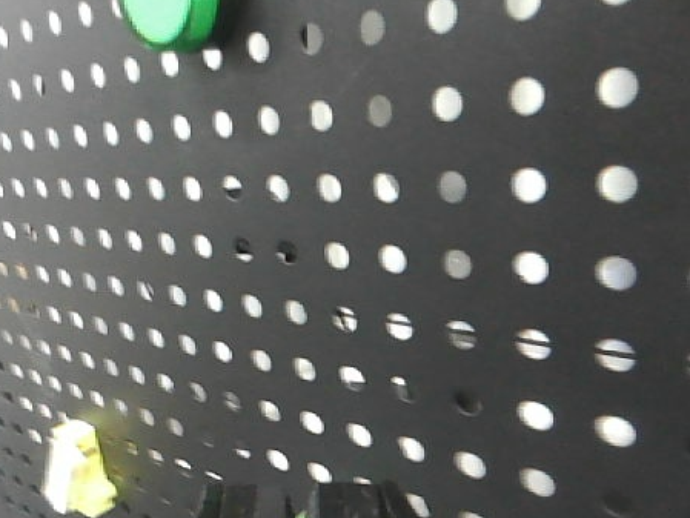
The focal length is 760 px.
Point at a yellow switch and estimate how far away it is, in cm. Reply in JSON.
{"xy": [76, 483], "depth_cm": 28.7}
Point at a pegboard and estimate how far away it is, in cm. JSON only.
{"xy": [451, 246], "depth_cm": 16.7}
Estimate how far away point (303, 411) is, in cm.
21.4
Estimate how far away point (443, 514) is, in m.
0.191
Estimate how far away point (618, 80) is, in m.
0.136
